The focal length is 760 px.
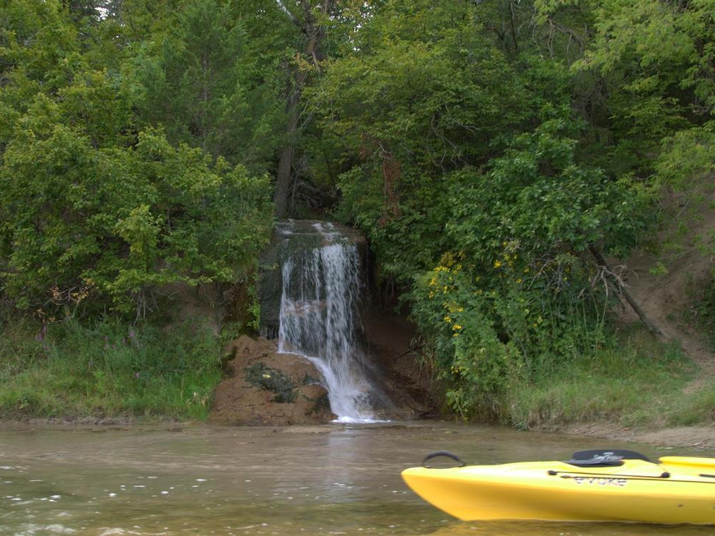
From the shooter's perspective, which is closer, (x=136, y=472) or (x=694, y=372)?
(x=136, y=472)

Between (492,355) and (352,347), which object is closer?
(492,355)

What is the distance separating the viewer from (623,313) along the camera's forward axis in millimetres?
15120

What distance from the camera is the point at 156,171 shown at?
15.5 metres

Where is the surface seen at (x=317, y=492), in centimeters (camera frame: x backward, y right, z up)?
(-707, -38, -209)

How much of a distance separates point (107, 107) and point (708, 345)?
515 inches

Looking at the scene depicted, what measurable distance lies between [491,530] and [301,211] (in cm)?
1802

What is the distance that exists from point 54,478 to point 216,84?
40.0 ft

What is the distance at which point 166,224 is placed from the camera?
16.1m

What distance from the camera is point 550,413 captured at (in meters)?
11.6

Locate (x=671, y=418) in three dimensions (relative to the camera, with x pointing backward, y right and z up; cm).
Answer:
(-1054, 437, -209)

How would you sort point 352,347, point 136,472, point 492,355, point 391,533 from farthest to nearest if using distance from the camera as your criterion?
1. point 352,347
2. point 492,355
3. point 136,472
4. point 391,533

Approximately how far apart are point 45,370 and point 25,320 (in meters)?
2.18

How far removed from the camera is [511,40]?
1842 cm

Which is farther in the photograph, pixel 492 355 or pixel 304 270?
pixel 304 270

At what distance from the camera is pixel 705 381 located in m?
12.2

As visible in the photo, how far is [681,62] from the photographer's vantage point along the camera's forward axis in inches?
608

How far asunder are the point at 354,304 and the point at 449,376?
3916 mm

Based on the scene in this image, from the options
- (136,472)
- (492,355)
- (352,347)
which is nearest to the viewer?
(136,472)

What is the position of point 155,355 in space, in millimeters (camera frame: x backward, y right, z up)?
(-15029, -4010, -1733)

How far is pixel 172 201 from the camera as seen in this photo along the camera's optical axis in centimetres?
1579

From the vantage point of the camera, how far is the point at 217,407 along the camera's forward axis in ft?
45.5

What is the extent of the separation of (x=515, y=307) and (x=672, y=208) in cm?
450
